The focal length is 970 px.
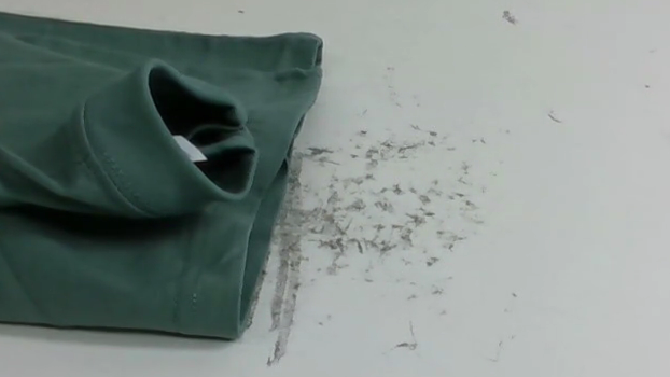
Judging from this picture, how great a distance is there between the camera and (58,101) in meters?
0.431

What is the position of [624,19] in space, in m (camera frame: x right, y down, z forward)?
(0.181, -0.106, 0.608)

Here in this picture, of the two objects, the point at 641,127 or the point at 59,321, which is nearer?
the point at 59,321

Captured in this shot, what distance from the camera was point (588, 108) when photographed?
508mm

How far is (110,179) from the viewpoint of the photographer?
333 millimetres

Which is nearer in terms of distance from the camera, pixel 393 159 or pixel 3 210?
pixel 3 210

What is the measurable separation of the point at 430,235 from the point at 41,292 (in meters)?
0.154

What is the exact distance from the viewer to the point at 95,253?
0.349m

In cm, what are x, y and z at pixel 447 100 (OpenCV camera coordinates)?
(5.9, -4.6, 51.2)

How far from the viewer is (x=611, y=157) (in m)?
0.464

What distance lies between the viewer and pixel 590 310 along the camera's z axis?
36.4 centimetres

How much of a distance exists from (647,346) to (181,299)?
0.168 meters

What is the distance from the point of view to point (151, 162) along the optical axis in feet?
1.098

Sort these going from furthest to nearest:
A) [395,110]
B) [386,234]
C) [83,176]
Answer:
[395,110] > [386,234] > [83,176]

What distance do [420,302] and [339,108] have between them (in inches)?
6.34

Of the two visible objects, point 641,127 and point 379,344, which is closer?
point 379,344

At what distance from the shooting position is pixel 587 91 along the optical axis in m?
0.523

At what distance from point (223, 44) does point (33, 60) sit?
114 mm

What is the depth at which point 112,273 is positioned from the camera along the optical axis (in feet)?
1.133

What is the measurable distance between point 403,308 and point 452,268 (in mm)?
33

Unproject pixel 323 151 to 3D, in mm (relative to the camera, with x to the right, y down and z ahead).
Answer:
(-5, -18, 466)

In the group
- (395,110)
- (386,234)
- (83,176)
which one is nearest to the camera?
(83,176)

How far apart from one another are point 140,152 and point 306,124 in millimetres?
162
